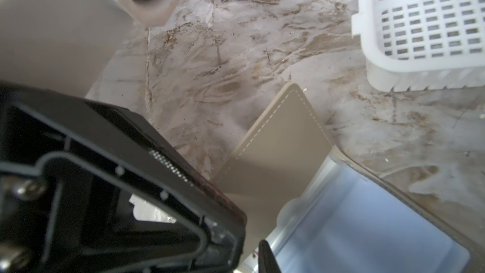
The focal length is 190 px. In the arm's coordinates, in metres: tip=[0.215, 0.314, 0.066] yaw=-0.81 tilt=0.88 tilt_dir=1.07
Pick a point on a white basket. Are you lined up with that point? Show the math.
White basket: at (438, 25)
Spot straight below the gripper: (247, 252)
Error right in the image ~ 0.132 m
Error up in the image ~ 0.136 m
Image right, in the arm's axes = (cos(yaw), sin(yaw)) = (cos(-0.81), sin(-0.81)) = (0.689, -0.724)
Image up, in the arm's axes = (-sin(yaw), cos(yaw)) = (0.724, 0.689)
Move = error right * image right + error up * image up = 0.132 * (0.689, -0.724) + 0.136 * (0.724, 0.689) = (0.189, -0.002) m
New position = tip + move = (0.215, 0.314) + (0.189, -0.002) = (0.404, 0.312) m
Distance to move = sqrt(0.189**2 + (-0.002)**2) = 0.189 m
Lined up (within 0.02 m)? 0.189 >= 0.02, so no
